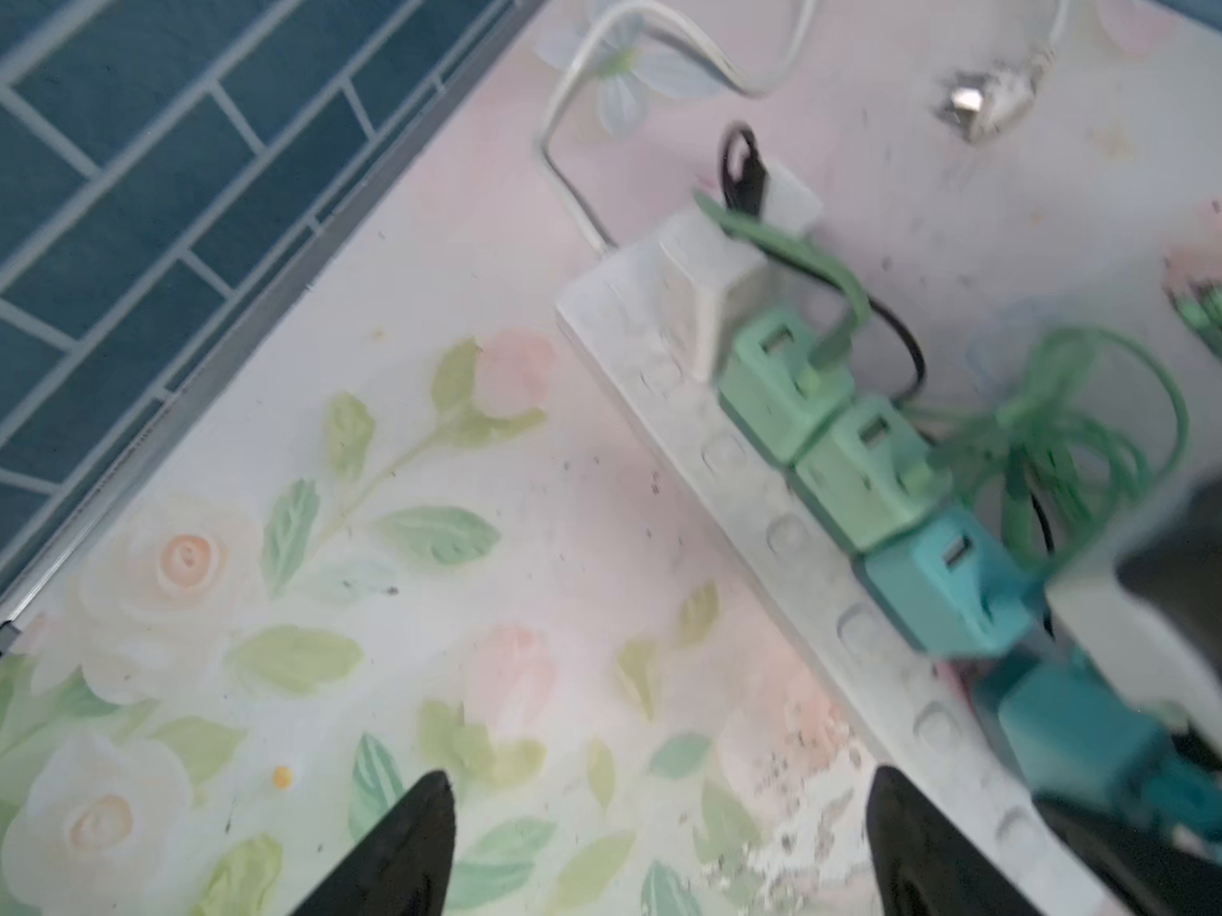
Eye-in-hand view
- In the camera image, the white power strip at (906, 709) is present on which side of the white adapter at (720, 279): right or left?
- right
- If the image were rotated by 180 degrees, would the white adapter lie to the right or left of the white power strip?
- right
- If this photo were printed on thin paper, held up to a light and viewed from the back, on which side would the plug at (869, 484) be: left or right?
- left
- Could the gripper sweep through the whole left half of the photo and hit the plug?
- no
